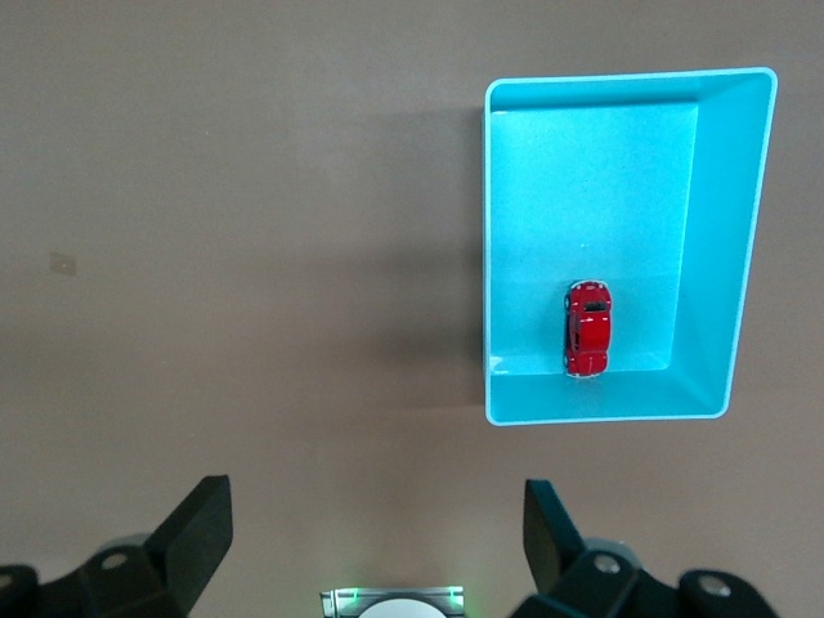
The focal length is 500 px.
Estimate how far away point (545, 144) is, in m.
0.518
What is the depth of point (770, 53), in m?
0.491
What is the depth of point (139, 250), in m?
0.556
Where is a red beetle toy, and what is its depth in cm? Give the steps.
Location: (589, 326)
Endpoints: (586, 377), (590, 281)
Span in the image = √((590 - 586)² + (377 - 281)²) = 96 px
Physical span ≈ 10.7 cm
Distance = focal length × physical span / span in the image = 500 × 10.7 / 96 = 55.7 cm
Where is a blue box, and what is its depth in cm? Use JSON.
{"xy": [720, 245], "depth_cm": 48.4}
